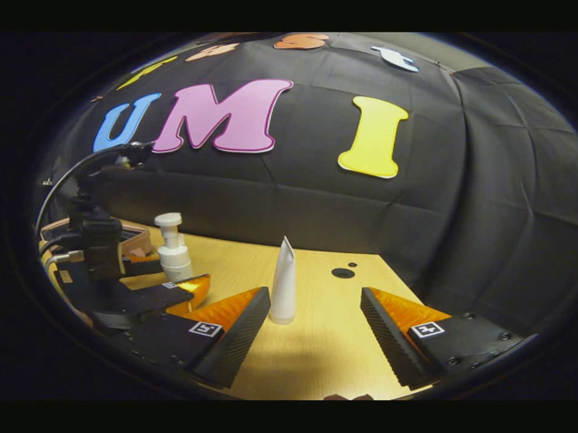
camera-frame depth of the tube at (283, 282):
8.9 inches
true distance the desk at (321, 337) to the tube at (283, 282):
4.6 inches
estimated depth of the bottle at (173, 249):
9.1 inches
